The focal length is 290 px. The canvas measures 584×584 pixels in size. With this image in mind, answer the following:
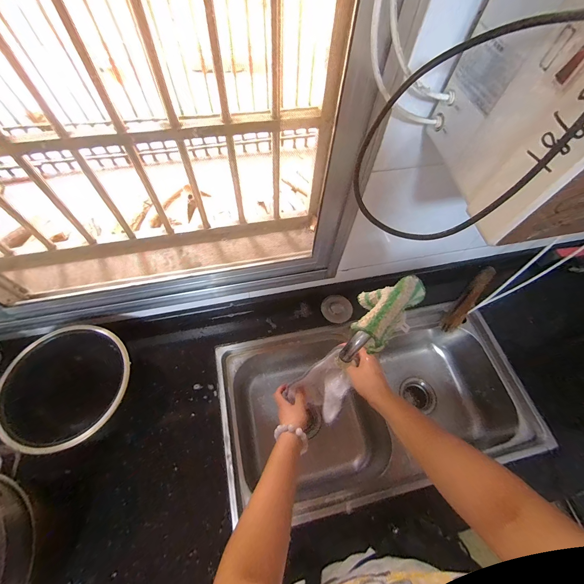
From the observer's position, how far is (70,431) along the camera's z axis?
0.535m

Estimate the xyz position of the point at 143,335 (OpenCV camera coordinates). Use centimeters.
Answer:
(-38.7, 11.4, 74.6)

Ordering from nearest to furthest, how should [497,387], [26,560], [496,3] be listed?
[496,3] < [26,560] < [497,387]

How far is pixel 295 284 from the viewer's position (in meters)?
0.753

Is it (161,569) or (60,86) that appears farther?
(161,569)

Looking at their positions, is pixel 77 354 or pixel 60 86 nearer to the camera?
pixel 60 86

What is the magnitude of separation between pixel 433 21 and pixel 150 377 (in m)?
0.791

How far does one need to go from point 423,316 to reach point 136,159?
0.812 m

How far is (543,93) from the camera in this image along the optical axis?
0.807 feet

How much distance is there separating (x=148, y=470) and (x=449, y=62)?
0.854 m

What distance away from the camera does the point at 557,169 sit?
24.5 cm

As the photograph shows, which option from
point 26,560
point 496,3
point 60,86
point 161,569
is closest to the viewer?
point 496,3

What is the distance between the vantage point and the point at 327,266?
70.1 cm

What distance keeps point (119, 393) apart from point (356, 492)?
529mm

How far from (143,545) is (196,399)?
267 mm

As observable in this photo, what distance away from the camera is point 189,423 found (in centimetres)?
64.2

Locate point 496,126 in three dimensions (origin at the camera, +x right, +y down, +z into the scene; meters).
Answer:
(0.213, -0.172, 0.297)

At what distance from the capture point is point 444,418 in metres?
0.841

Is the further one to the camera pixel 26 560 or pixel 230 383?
pixel 230 383

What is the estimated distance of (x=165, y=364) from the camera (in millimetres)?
705

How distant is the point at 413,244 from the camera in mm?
693

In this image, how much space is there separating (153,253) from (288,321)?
396 mm

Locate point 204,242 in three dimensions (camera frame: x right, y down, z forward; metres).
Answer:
(-0.241, -0.136, 0.785)
